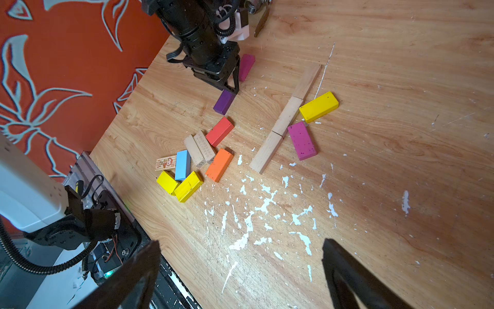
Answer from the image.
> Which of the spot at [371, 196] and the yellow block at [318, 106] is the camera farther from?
For the spot at [371, 196] versus the yellow block at [318, 106], the deeper object is the yellow block at [318, 106].
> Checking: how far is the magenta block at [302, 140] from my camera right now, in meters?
Along the camera's viewing axis, the magenta block at [302, 140] is 0.30 m out.
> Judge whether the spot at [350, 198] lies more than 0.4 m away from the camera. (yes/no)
no
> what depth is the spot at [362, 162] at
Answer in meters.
Measured from the camera, the spot at [362, 162] is 0.27 m away.
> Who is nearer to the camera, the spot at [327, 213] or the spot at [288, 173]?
For the spot at [327, 213] versus the spot at [288, 173], closer to the camera is the spot at [327, 213].
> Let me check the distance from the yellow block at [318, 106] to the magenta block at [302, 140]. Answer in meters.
As the crow flies, the yellow block at [318, 106] to the magenta block at [302, 140] is 0.07 m.
